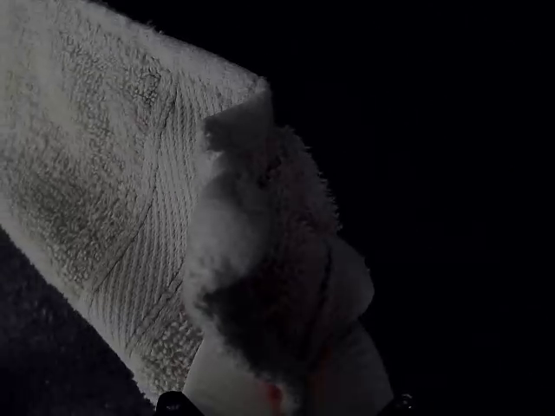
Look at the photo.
camera to pixel (17, 382) distance pls
(in inches) 8.1in
Need depth of pixel (61, 384) from the camera. (in inches) 7.2in
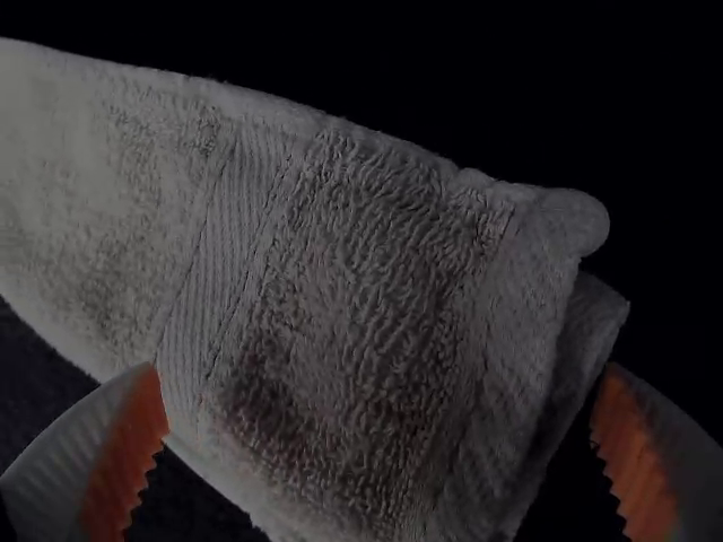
camera to pixel (19, 309) distance pls
(in inches) 7.2in
Need depth of pixel (549, 261) from the camera. (in inches) 3.7in
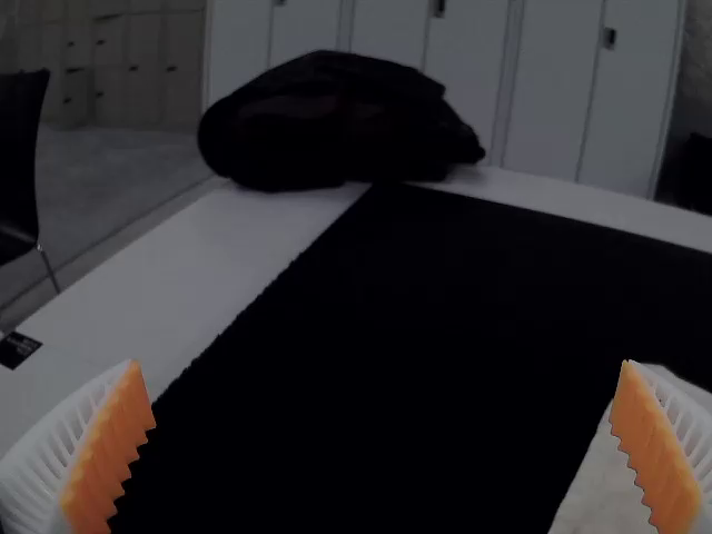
camera to pixel (486, 147) distance pls
(in inches) 139.5in
Need depth of pixel (189, 51) from the camera. (in inches) 150.4in
